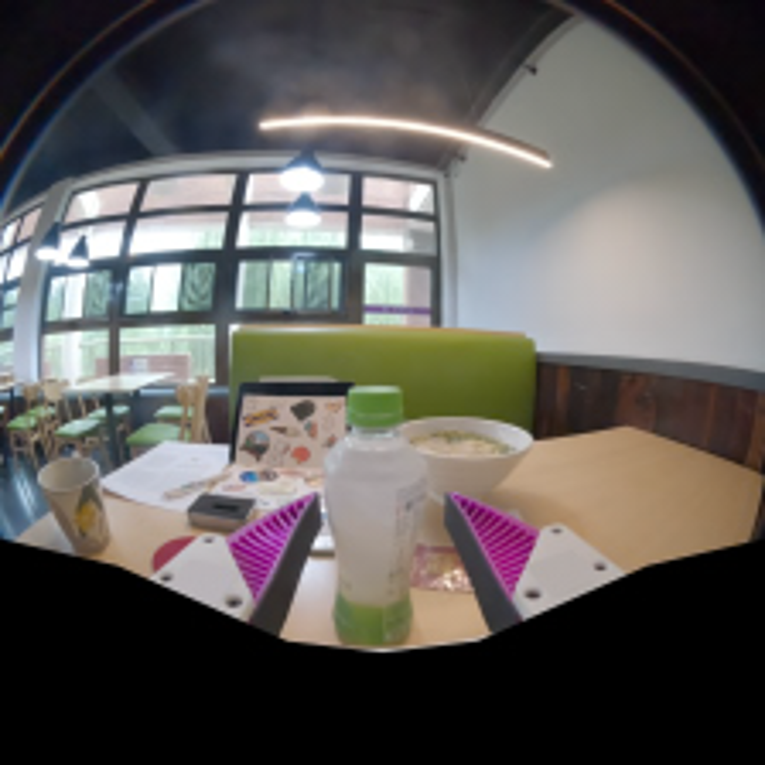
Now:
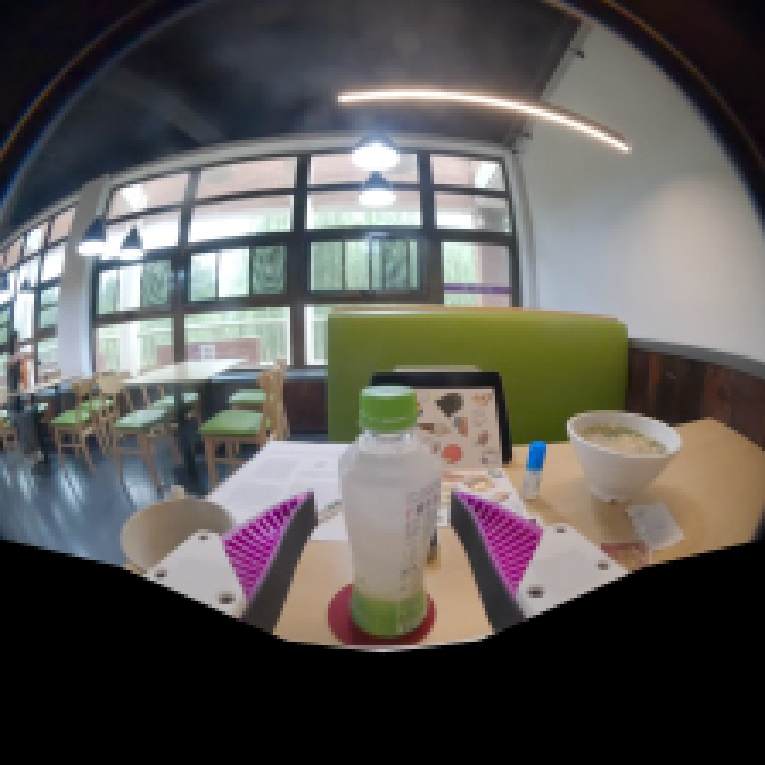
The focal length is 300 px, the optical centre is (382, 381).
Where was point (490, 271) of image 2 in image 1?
[412, 292]
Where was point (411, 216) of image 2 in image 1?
[337, 237]
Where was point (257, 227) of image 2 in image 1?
[193, 242]
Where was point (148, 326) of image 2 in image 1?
[89, 336]
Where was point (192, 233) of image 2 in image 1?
[134, 245]
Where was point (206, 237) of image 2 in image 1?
[145, 250]
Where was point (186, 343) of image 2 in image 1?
[120, 355]
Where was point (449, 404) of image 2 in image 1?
[302, 410]
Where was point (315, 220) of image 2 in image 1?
[250, 238]
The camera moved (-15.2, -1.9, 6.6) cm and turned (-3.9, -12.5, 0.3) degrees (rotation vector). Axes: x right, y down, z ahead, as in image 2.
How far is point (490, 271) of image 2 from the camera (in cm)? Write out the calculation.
Same point in image 1: (412, 292)
Lens distortion: too large to triangulate
Depth ≈ 285.1 cm
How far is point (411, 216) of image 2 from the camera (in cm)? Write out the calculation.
Same point in image 1: (337, 237)
Lens distortion: too large to triangulate
Depth ≈ 274.2 cm
